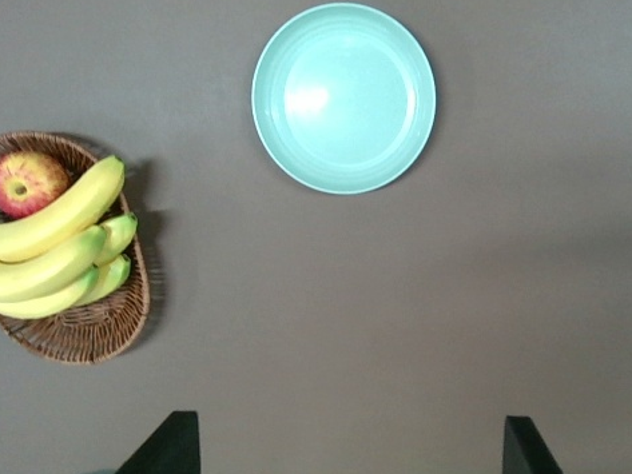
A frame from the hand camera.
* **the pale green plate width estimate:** 0.199m.
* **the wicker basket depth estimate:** 0.642m.
